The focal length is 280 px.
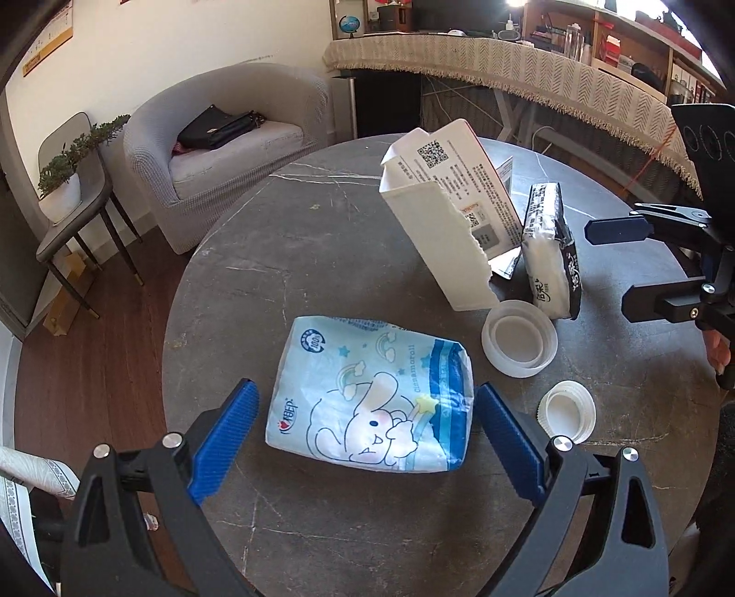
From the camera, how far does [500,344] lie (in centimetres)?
12.6

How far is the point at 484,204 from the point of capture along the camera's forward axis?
0.12 metres

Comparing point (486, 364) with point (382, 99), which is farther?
point (382, 99)

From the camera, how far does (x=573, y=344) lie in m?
0.12

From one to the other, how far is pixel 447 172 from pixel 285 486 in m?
0.15

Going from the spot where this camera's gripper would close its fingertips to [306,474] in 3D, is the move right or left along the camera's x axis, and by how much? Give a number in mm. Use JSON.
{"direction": "left", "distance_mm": 23}

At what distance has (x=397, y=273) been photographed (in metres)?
0.16

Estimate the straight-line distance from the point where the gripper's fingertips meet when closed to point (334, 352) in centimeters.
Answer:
3.0

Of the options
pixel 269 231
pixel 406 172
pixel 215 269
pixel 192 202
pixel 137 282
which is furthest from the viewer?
pixel 137 282

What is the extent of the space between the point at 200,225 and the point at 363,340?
938 millimetres

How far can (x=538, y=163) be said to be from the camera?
26.8cm

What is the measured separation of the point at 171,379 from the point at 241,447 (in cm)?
5.8

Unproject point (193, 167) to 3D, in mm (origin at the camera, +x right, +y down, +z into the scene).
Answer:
(-545, -434, 698)

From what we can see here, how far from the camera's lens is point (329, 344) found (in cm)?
11.0

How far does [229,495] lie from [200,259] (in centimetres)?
15.6

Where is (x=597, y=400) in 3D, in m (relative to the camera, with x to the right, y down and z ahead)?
(0.120, 0.050, 0.102)

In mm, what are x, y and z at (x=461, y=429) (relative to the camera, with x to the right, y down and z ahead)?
(35, 45, 91)

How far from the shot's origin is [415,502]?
8.7 cm

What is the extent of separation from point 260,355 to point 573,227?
255 mm

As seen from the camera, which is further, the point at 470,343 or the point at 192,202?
the point at 192,202

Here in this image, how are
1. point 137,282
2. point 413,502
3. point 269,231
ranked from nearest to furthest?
1. point 413,502
2. point 269,231
3. point 137,282

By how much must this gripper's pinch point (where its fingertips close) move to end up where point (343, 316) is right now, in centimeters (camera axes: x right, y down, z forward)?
(-1.0, -2.9, 1.2)

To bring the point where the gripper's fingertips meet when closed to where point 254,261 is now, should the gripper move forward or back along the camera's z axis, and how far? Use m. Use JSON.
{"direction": "forward", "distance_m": 0.040}

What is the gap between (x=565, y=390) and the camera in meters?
0.10

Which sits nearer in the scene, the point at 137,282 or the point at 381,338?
the point at 381,338

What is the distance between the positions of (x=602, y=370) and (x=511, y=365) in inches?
2.54

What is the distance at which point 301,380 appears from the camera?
0.328 feet
